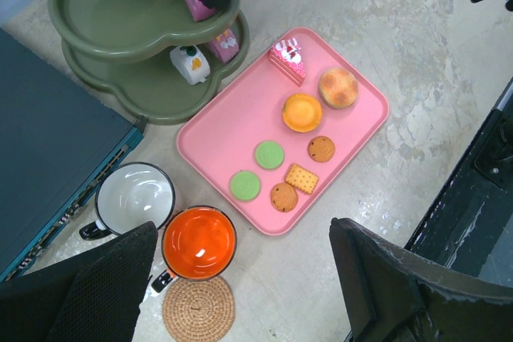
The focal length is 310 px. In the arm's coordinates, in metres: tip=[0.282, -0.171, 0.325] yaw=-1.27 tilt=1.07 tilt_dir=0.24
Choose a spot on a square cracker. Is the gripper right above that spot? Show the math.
Square cracker: at (301, 178)
Going straight down, the gripper lands at: (236, 238)
Offset right in the image ~ 0.098 m
Offset up in the image ~ 0.092 m
Image right, in the arm's axes = (cos(yaw), sin(yaw)) = (cos(-1.27), sin(-1.27)) = (0.296, -0.955)
Image up, in the arm's axes = (-sin(yaw), cos(yaw)) = (0.955, 0.296)
Move = offset right * image right + offset up * image up = 0.098 * (0.296, -0.955) + 0.092 * (0.955, 0.296) = (0.117, -0.066) m
New position = tip + move = (0.282, -0.171) + (0.117, -0.066) = (0.399, -0.237) m
Length of the move = sqrt(0.117**2 + (-0.066)**2) = 0.134 m
Lined up (within 0.02 m)? 0.134 >= 0.02, so no
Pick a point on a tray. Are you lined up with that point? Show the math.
Tray: at (238, 121)
Going straight down, the gripper lands at: (236, 238)
Offset right in the image ~ 0.001 m
Offset up in the image ~ 0.181 m
Image right, in the arm's axes = (cos(yaw), sin(yaw)) = (cos(-1.27), sin(-1.27)) = (0.296, -0.955)
Image up, in the arm's axes = (-sin(yaw), cos(yaw)) = (0.955, 0.296)
Move = offset right * image right + offset up * image up = 0.001 * (0.296, -0.955) + 0.181 * (0.955, 0.296) = (0.173, 0.053) m
New position = tip + move = (0.282, -0.171) + (0.173, 0.053) = (0.455, -0.118) m
Length of the move = sqrt(0.173**2 + 0.053**2) = 0.181 m
Lined up (within 0.02 m)? 0.181 >= 0.02, so no
